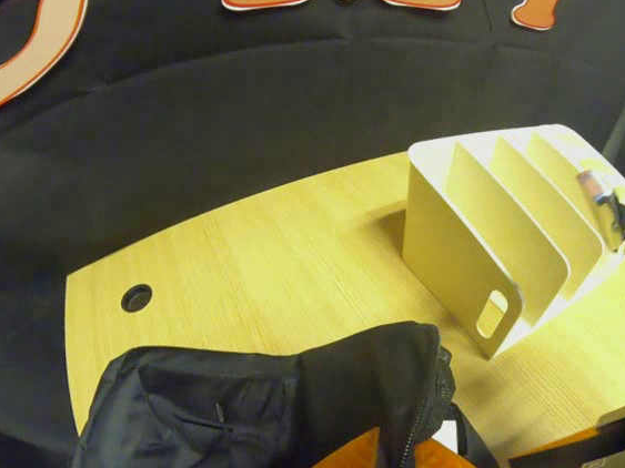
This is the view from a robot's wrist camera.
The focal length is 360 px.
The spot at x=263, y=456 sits 10 inches from the camera.
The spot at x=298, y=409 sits 11 inches from the camera.
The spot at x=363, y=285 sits 19 inches from the camera.
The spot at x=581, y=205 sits 16 inches from the camera.
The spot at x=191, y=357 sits 13 inches from the camera.
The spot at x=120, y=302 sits 19 inches from the camera.
